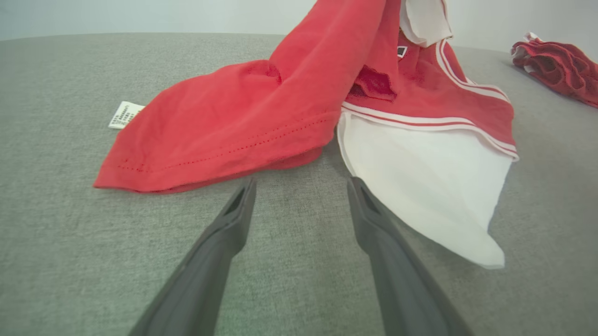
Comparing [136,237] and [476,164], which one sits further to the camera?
[476,164]

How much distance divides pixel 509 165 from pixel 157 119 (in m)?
0.278

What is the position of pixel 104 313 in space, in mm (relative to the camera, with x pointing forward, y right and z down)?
(98, -89, 62)

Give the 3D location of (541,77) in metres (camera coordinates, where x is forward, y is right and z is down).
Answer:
(0.330, 0.379, -0.159)

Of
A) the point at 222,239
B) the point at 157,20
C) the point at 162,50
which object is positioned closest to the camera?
the point at 222,239

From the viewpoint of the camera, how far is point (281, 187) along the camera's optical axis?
0.485 feet

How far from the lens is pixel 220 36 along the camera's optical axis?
0.309 m

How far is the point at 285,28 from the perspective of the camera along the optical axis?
50.7cm

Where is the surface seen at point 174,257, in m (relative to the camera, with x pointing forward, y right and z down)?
(0.115, -0.065, 0.041)

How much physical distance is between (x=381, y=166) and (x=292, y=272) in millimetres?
98

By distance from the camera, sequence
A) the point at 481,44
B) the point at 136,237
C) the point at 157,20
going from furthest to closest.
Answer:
the point at 481,44
the point at 157,20
the point at 136,237

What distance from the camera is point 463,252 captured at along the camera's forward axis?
0.125 metres

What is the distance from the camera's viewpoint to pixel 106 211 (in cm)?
12.4

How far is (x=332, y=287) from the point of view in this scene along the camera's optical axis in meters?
0.118

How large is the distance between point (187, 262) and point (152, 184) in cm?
9.1

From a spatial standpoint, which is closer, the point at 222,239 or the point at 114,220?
the point at 222,239

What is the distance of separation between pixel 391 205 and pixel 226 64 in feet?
0.713

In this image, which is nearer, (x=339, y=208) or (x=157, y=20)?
(x=339, y=208)

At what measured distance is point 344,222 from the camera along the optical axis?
140 millimetres

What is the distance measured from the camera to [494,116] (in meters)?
0.209

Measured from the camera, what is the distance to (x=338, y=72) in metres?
0.158

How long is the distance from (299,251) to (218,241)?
2.44 inches

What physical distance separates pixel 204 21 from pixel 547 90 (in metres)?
0.613
